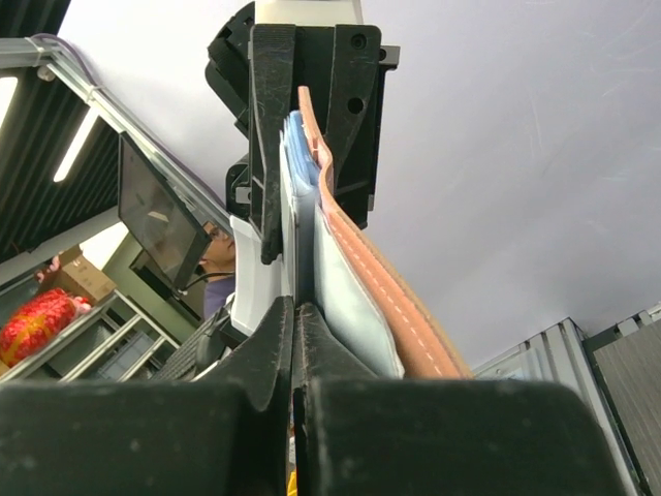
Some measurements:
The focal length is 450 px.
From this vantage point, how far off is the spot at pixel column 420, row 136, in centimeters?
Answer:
Approximately 65.2 cm.
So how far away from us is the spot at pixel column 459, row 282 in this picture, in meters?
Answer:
Approximately 0.740 m.
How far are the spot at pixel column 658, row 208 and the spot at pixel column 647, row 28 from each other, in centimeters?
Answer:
Approximately 22.7 cm.
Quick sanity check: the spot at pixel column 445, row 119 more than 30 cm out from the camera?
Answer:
Yes.
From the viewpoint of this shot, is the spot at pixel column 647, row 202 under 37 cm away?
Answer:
No.
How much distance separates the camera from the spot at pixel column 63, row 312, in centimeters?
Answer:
Approximately 355.3 cm.
